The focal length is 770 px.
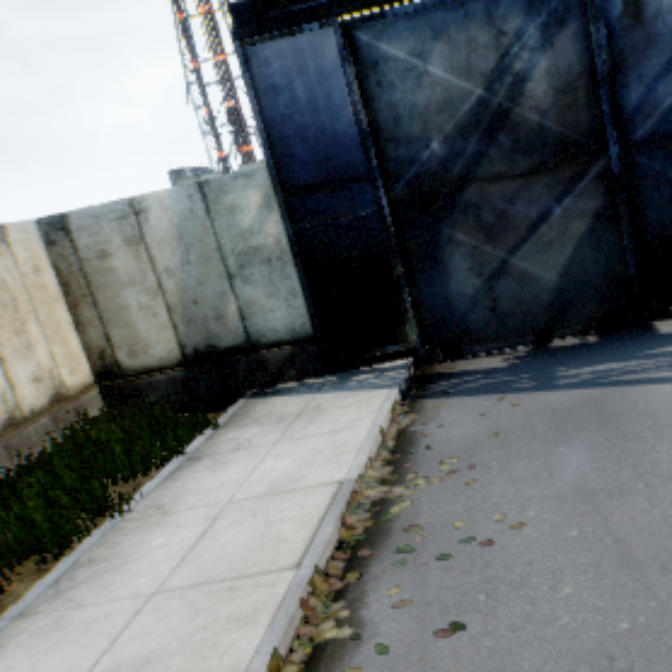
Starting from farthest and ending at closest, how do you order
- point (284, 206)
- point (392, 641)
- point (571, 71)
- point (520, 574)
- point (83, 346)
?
point (83, 346) > point (284, 206) > point (571, 71) > point (520, 574) > point (392, 641)

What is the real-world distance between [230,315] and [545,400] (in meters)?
6.16

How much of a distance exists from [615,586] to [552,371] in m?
6.05

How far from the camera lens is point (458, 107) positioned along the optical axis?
40.7 ft

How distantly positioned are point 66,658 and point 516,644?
360cm

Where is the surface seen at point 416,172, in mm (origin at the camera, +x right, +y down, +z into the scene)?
(1397, -2647, 12828)

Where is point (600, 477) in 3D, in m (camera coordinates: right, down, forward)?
(2.61, 1.39, 7.21)

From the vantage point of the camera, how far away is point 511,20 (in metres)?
12.0

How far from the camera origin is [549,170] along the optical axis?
12.3m

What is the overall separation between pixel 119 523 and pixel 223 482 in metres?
1.21

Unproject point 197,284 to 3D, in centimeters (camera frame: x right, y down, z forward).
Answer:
(-225, -85, 1399)

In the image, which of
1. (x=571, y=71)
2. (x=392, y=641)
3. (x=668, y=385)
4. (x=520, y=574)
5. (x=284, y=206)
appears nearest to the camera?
(x=392, y=641)

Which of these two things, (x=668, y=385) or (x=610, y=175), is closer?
(x=668, y=385)

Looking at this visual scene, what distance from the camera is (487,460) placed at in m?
8.47

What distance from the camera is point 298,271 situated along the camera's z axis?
44.4 ft

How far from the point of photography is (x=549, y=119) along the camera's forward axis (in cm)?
1214

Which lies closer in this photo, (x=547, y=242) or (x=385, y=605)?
(x=385, y=605)

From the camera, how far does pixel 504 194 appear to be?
41.3 ft

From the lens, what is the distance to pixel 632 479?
6.96m

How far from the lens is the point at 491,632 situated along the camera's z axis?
5.31 meters

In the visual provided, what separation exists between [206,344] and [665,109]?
8631 millimetres

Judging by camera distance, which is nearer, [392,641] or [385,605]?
[392,641]

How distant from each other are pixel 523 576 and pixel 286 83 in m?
9.38
